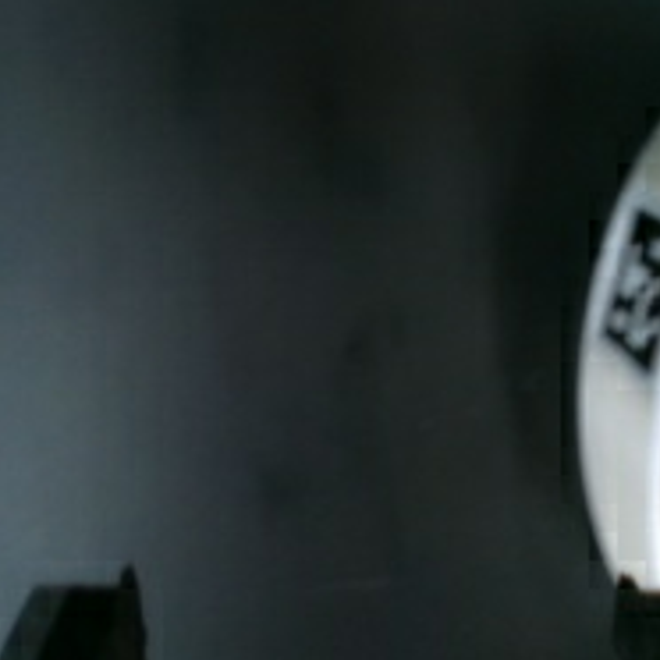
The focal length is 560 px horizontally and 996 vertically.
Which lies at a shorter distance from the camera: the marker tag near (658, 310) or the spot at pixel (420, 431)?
The marker tag near (658, 310)

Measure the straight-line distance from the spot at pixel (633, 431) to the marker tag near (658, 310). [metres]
0.015 m

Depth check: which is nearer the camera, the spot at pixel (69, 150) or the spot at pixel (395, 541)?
The spot at pixel (69, 150)

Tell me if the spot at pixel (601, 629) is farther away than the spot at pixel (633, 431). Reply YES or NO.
YES

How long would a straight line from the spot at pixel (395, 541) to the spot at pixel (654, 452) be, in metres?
0.065 m

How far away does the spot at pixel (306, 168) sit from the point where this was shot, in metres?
0.135 m

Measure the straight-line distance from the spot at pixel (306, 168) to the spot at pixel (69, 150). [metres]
0.054 m

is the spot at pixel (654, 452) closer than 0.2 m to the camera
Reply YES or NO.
YES

